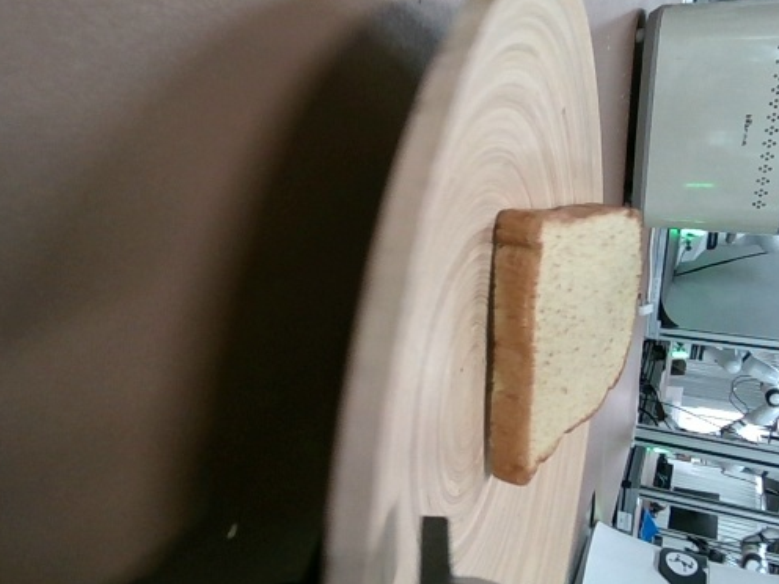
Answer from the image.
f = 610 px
[request] Looking at the image, how far left or right of the fingertips is the bread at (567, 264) in millimetres? Format: JSON Count right as positive.
[reply] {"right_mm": 65}
[request] For the tool to point directly at the bread, does it move up or down in the camera picture? Format: JSON
[reply] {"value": "up"}
